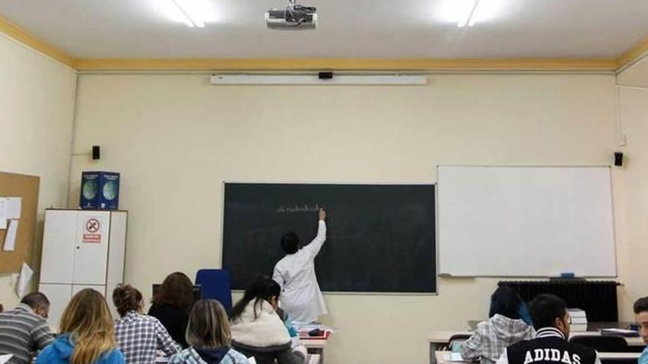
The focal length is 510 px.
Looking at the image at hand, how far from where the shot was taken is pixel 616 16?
187 inches

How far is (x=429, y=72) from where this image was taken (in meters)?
6.14

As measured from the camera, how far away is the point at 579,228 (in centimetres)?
581

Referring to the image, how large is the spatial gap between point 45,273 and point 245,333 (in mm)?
3342

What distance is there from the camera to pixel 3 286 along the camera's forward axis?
531 centimetres

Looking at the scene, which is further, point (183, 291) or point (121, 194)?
point (121, 194)

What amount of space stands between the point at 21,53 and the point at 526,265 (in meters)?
5.98

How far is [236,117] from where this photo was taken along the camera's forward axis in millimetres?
6252

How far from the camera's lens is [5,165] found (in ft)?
17.4

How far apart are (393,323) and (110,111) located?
4.26 m

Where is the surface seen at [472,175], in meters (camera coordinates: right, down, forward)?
(1.75, -0.07, 5.98)

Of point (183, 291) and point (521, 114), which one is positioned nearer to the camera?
point (183, 291)

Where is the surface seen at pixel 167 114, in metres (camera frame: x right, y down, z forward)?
(-1.90, -0.83, 6.31)

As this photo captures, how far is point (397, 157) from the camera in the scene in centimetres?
608

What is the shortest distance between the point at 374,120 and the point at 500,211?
1.83m

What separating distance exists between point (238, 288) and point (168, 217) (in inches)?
47.2

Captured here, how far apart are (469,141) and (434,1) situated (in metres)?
2.03

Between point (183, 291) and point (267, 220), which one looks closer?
point (183, 291)

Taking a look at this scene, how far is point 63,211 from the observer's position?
18.6 feet

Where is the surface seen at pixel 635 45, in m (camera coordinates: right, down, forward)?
(3.38, -1.48, 5.47)

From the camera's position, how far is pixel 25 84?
5.56 metres
